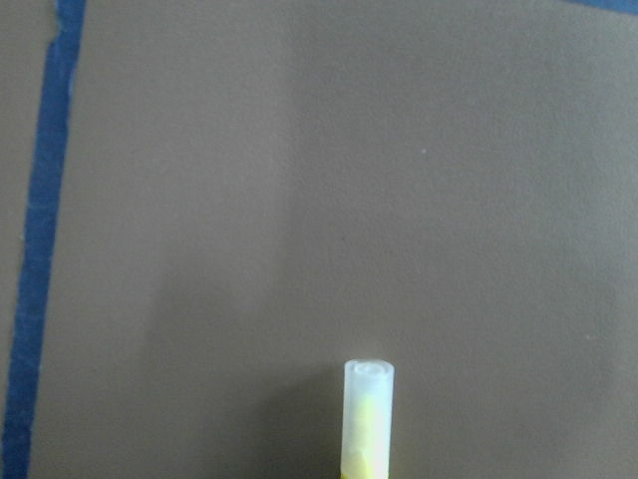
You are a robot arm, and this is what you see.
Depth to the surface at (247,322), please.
6.0 in
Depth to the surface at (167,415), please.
6.1 in
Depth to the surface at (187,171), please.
5.8 in
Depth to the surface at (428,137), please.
5.8 in
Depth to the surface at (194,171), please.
5.8 in
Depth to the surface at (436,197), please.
5.9 in
